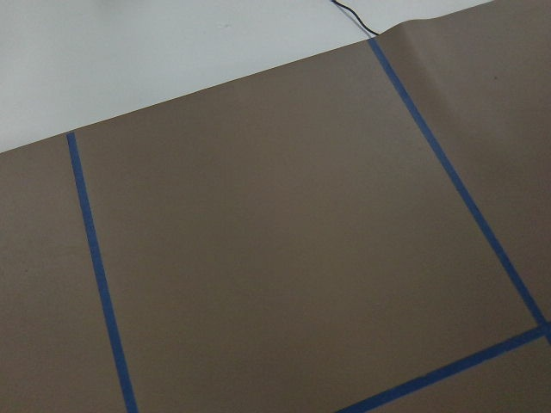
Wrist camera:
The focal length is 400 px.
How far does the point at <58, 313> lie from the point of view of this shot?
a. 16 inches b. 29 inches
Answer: a
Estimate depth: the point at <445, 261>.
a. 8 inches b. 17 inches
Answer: b
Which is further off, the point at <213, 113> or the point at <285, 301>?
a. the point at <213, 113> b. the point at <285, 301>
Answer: a
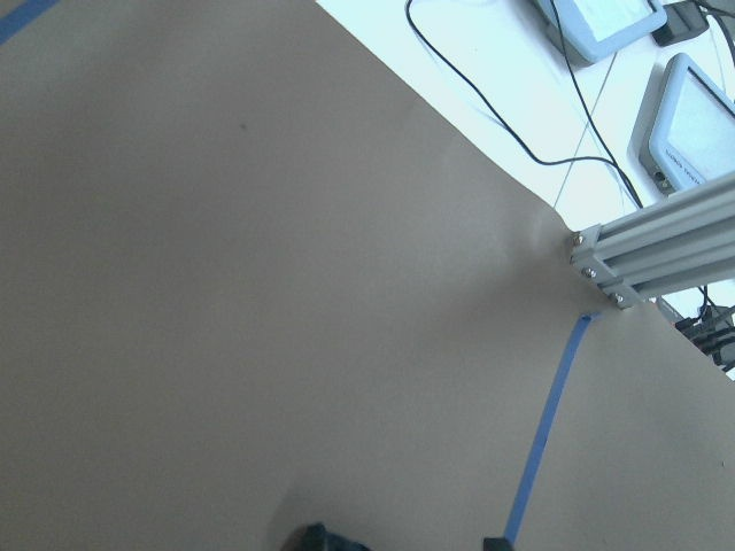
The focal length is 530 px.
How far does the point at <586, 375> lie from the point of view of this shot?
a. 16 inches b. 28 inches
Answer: a
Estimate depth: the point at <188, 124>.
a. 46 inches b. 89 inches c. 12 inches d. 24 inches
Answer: c
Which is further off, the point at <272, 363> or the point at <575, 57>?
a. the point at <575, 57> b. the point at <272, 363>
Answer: a
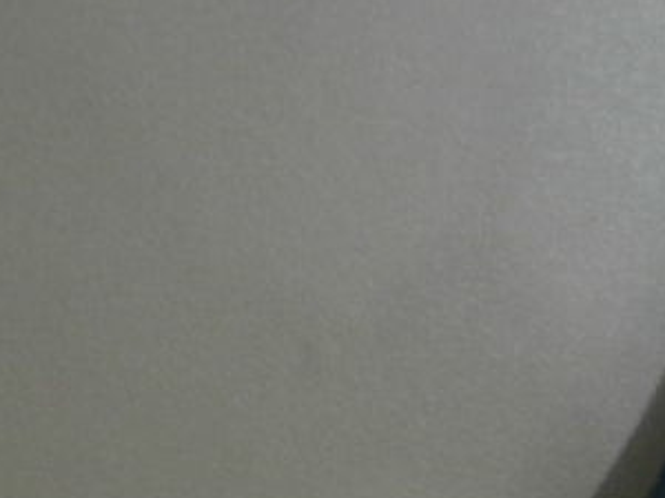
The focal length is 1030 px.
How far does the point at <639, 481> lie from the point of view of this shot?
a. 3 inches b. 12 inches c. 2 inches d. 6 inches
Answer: d
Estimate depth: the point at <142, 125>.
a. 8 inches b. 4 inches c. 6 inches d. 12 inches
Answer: c
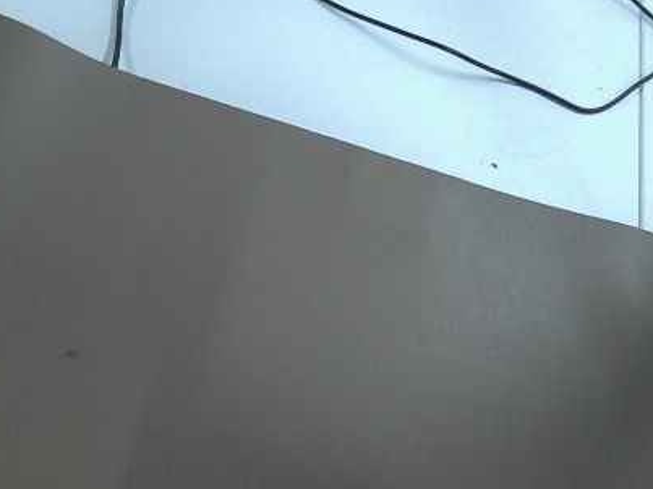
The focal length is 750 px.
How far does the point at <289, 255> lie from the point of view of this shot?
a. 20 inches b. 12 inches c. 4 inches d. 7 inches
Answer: b
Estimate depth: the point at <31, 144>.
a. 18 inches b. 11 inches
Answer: b
